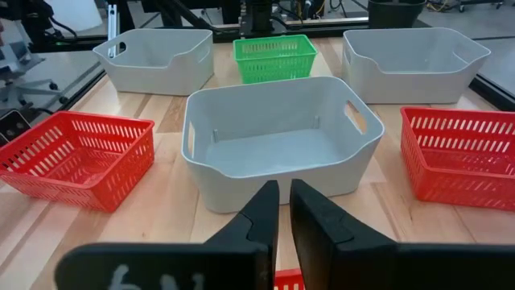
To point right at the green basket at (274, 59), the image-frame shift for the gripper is up.
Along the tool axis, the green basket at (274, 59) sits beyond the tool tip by 42.0 cm.
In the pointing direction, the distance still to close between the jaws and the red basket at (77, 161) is 23.2 cm.
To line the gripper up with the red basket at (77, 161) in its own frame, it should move 26.3 cm left and 9.0 cm down.
